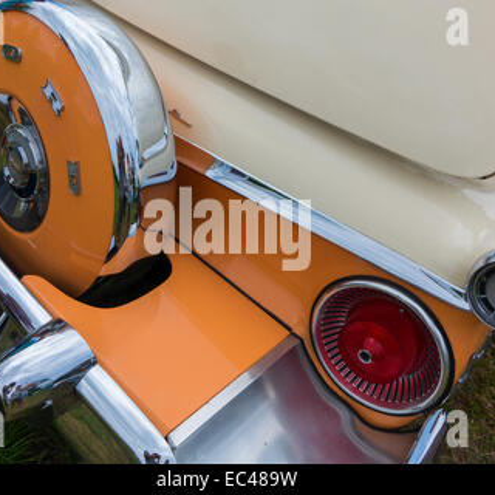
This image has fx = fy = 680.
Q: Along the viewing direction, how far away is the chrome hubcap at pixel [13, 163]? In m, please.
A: 1.525 m, roughly.
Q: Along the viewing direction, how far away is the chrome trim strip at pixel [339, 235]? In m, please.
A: 1.315 m, roughly.
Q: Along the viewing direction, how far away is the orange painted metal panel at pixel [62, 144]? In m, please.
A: 1.431 m, roughly.
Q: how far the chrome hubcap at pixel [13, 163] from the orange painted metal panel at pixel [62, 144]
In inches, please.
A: About 6.5 in, straight-line.
